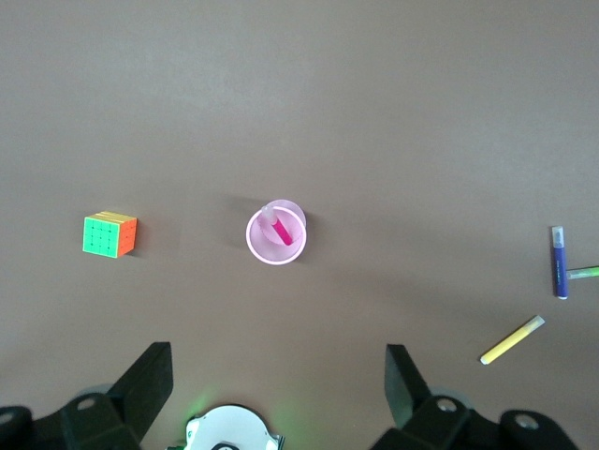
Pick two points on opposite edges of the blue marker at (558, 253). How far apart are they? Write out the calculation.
Actual size ≈ 13.0 cm
Edges: (556, 226), (562, 299)
Size in the image = √((562 − 556)² + (299 − 226)²) = 73 px
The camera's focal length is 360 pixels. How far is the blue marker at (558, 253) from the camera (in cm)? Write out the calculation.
Depth = focal length × actual size ÷ size in the image = 360 × 13.0 ÷ 73 = 64.1 cm
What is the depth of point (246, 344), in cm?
68.9
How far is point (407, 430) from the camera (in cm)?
9.0
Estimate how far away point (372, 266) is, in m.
0.643
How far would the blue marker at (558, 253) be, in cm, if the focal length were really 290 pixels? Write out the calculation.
Depth = focal length × actual size ÷ size in the image = 290 × 13.0 ÷ 73 = 51.6 cm
